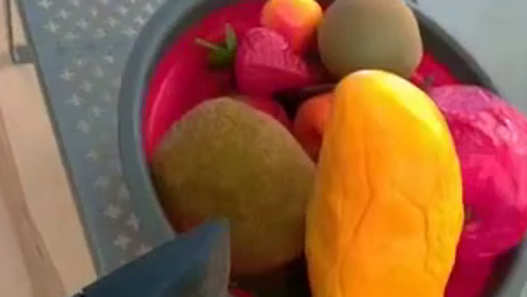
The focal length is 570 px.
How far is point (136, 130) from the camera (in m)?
0.211
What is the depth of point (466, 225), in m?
0.233
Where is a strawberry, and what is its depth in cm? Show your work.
Position in the image: (273, 69)
Edge pixels: (267, 28), (281, 89)
Size in pixels = √((281 - 267)² + (89 - 28)²) = 63 px
Actual size ≈ 2.9 cm
Distance from the camera = focal length × actual size / size in pixels = 570 × 2.9 / 63 = 26.2 cm
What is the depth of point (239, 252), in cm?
21.7
